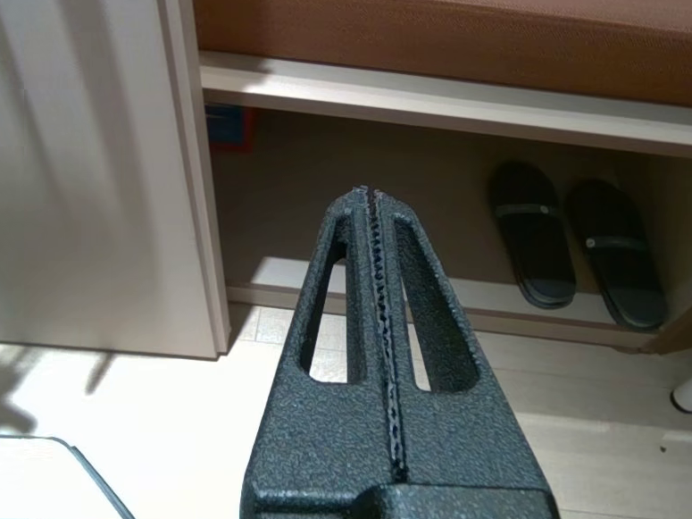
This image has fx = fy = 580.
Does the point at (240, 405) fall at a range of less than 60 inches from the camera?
yes
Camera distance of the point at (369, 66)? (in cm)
Its depth is about 59.0 centimetres.
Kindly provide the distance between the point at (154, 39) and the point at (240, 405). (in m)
Looks like 0.552 metres.
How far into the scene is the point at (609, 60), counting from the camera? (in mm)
Close to 574 millimetres.
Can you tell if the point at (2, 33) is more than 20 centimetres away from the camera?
yes
